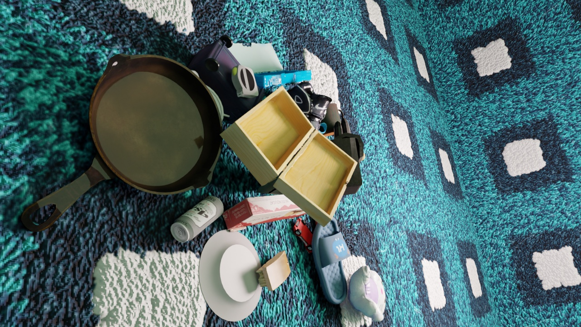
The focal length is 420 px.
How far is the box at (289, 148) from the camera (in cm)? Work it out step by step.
Edge pixels: (236, 119), (334, 213)
Real size parallel to the image plane ≈ 27.3 cm
Size in pixels = √((334 − 236)² + (213 − 119)²) = 136 px
Depth = focal length × real size ÷ size in pixels = 420 × 27.3 ÷ 136 = 84.3 cm
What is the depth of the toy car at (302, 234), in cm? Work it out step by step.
Edge pixels: (293, 225), (312, 250)
Real size parallel to the image plane ≈ 7.6 cm
Size in pixels = √((312 − 293)² + (250 − 225)²) = 31 px
Depth = focal length × real size ÷ size in pixels = 420 × 7.6 ÷ 31 = 103.0 cm
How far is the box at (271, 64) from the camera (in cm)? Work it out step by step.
Edge pixels: (228, 49), (311, 79)
Real size parallel to the image plane ≈ 22.4 cm
Size in pixels = √((311 − 228)² + (79 − 49)²) = 88 px
Depth = focal length × real size ÷ size in pixels = 420 × 22.4 ÷ 88 = 106.9 cm
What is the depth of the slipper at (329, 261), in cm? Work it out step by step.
Edge pixels: (317, 223), (341, 303)
Real size parallel to the image plane ≈ 20.1 cm
Size in pixels = √((341 − 317)² + (303 − 223)²) = 84 px
Depth = focal length × real size ÷ size in pixels = 420 × 20.1 ÷ 84 = 100.5 cm
